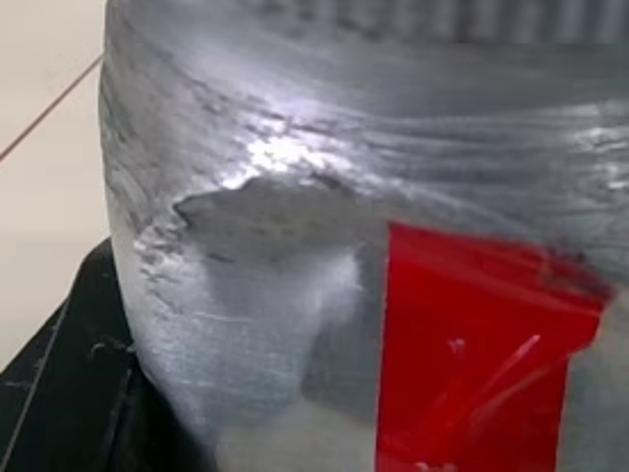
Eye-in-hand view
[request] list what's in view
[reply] A scuffed silver rounded object, a glossy red strip, a black part at the lower left and a pale background with a thin reddish line.
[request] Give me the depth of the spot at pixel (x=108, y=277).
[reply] The spot at pixel (x=108, y=277) sits about 7.4 cm away.
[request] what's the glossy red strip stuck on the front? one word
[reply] Tape
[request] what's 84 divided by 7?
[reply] 84 divided by 7 is 12.
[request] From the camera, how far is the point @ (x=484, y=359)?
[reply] Roughly 5.5 cm.
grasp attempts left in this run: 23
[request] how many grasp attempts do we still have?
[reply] 23 grasp attempts left.
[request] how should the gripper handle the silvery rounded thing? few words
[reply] Grip gently, avoid the rough, scuffed area.
